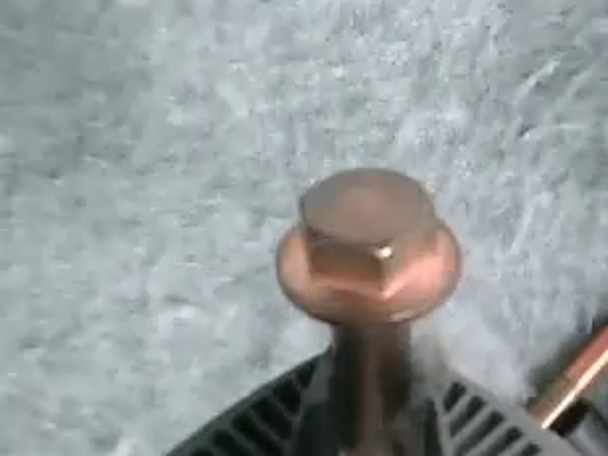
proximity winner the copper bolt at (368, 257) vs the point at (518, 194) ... the copper bolt at (368, 257)
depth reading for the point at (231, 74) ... 25 cm
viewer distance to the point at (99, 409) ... 27 cm
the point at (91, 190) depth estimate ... 26 cm
